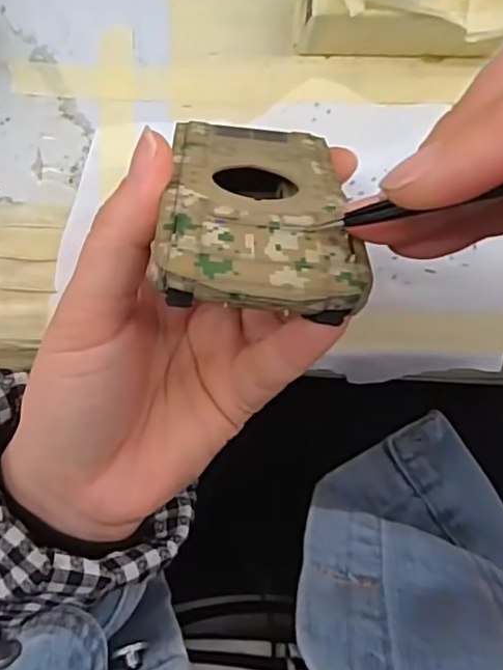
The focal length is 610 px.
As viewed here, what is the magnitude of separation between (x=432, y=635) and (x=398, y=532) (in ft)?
0.254

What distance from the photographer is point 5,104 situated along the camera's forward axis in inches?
9.78

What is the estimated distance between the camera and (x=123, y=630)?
238mm

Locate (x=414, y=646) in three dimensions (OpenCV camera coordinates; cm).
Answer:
(5.7, 11.7, 25.2)

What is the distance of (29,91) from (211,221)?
155 millimetres

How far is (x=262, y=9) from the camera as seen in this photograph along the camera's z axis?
257mm

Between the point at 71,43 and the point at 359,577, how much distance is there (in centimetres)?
27.0

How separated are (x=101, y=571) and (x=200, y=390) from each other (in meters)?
0.067

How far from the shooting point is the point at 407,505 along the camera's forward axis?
0.422 m

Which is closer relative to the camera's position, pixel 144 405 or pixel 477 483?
pixel 144 405

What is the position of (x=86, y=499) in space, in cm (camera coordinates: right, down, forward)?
(-5.6, 5.4, 19.5)

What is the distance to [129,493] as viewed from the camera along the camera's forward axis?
19.7cm

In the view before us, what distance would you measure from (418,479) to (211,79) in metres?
0.292

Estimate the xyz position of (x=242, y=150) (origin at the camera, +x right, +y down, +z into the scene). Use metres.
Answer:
(-0.005, -0.059, 0.193)

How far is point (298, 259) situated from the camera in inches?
5.67

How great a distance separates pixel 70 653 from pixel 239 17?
25.5 centimetres

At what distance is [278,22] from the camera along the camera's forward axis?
0.845 ft

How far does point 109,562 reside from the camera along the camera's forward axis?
20.1cm

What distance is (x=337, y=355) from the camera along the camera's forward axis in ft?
0.853
